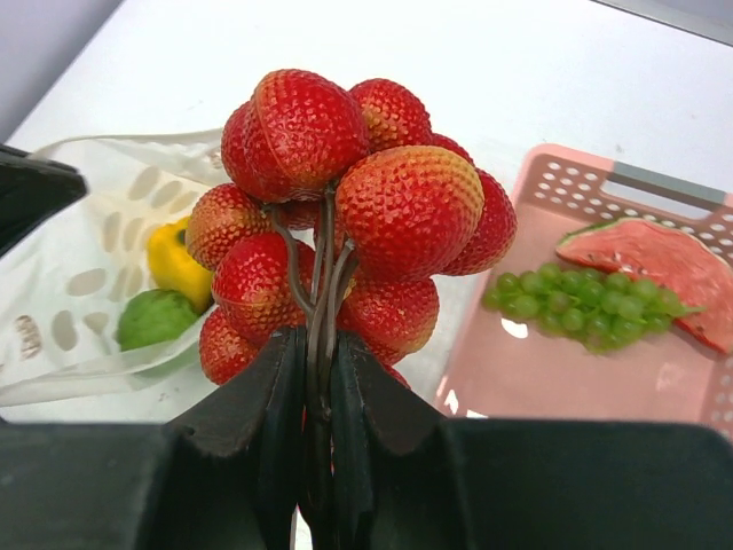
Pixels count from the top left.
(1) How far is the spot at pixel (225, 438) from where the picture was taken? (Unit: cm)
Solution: 6.7 cm
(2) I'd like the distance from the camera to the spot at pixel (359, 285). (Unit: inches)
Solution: 5.7 in
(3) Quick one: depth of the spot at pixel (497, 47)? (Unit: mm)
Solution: 548 mm
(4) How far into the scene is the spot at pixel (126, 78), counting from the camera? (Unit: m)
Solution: 0.579 m
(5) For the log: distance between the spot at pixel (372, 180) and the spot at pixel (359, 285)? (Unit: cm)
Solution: 3.4 cm
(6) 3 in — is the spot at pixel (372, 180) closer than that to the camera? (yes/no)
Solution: no
